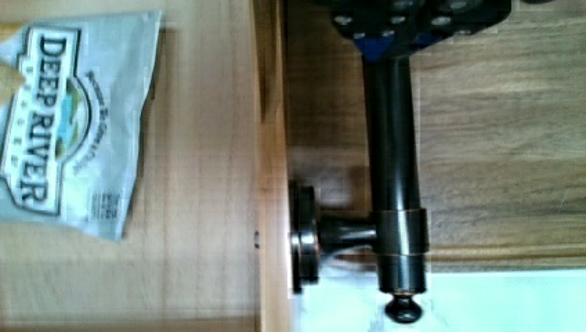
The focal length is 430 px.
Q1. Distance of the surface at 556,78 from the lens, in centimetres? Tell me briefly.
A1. The depth of the surface at 556,78 is 25.9 cm.

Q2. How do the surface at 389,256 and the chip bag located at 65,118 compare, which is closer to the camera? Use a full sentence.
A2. Of the surface at 389,256 and the chip bag located at 65,118, the one in front from the camera's view is the surface at 389,256.

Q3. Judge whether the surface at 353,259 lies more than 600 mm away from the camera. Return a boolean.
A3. False

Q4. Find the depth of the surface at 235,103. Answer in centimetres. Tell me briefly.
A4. The depth of the surface at 235,103 is 26.5 cm.

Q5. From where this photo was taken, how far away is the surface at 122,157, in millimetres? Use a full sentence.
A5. Looking through the camera, the surface at 122,157 is about 265 mm away.

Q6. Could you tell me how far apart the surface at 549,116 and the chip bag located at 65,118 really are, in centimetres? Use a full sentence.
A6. As the crow flies, the surface at 549,116 to the chip bag located at 65,118 is 29.4 cm.

